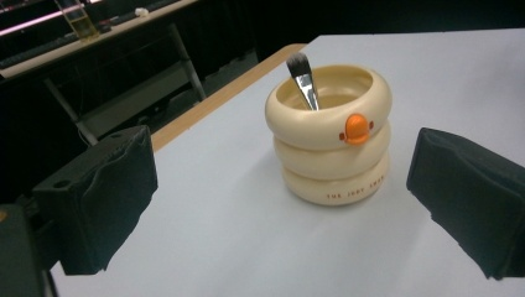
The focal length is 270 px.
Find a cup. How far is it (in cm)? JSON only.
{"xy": [331, 140], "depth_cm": 19.3}
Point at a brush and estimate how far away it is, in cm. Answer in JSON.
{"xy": [297, 63], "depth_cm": 24.6}
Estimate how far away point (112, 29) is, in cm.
122.7
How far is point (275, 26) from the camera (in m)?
1.228
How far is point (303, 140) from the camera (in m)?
0.201
